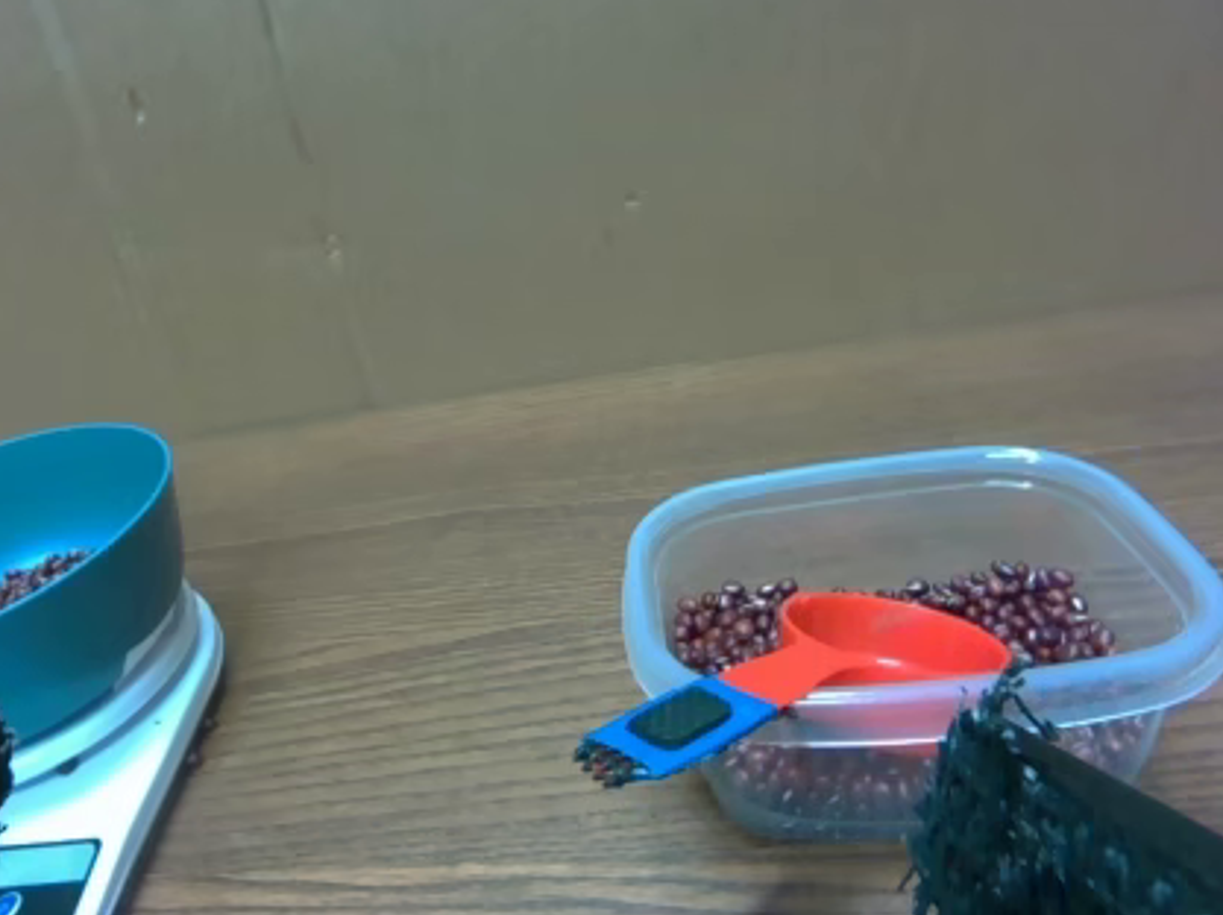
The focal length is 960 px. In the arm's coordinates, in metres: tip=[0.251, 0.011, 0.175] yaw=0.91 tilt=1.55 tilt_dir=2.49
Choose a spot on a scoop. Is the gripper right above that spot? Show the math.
Scoop: pixel (866, 640)
Where the gripper would land: below the picture
Error right in the picture ≈ 0.091 m
Error up in the picture ≈ 0.155 m
Picture right, in the arm's axes = (cos(yaw), sin(yaw)) = (cos(0.91), sin(0.91)) = (0.614, 0.790)
Picture up, in the arm's axes = (-sin(yaw), cos(yaw)) = (-0.790, 0.614)
Move = error right × picture right + error up × picture up = 0.091 × (0.614, 0.790) + 0.155 × (-0.790, 0.614) = (-0.067, 0.167) m
Goal = tip + move = (0.251, 0.011) + (-0.067, 0.167) = (0.184, 0.178) m
Distance to move = √((-0.067)² + 0.167²) = 0.180 m
Lined up (within 0.02 m)? 0.180 ≥ 0.02, so no
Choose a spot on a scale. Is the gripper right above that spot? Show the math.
Scale: pixel (95, 775)
Where the gripper would land: below the picture
Error right in the picture ≈ -0.177 m
Error up in the picture ≈ 0.183 m
Picture right, in the arm's axes = (cos(yaw), sin(yaw)) = (cos(0.91), sin(0.91)) = (0.614, 0.790)
Picture up, in the arm's axes = (-sin(yaw), cos(yaw)) = (-0.790, 0.614)
Move = error right × picture right + error up × picture up = -0.177 × (0.614, 0.790) + 0.183 × (-0.790, 0.614) = (-0.253, -0.027) m
Goal = tip + move = (0.251, 0.011) + (-0.253, -0.027) = (-0.002, -0.016) m
Distance to move = √((-0.253)² + (-0.027)²) = 0.254 m
Lined up (within 0.02 m)? 0.254 ≥ 0.02, so no
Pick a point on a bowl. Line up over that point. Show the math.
Bowl: pixel (63, 488)
Where the gripper would land: below the picture
Error right in the picture ≈ -0.223 m
Error up in the picture ≈ 0.312 m
Picture right, in the arm's axes = (cos(yaw), sin(yaw)) = (cos(0.91), sin(0.91)) = (0.614, 0.790)
Picture up, in the arm's axes = (-sin(yaw), cos(yaw)) = (-0.790, 0.614)
Move = error right × picture right + error up × picture up = -0.223 × (0.614, 0.790) + 0.312 × (-0.790, 0.614) = (-0.383, 0.015) m
Goal = tip + move = (0.251, 0.011) + (-0.383, 0.015) = (-0.132, 0.026) m
Distance to move = √((-0.383)² + 0.015²) = 0.383 m
Lined up before moving (within 0.02 m)? 0.383 ≥ 0.02, so no
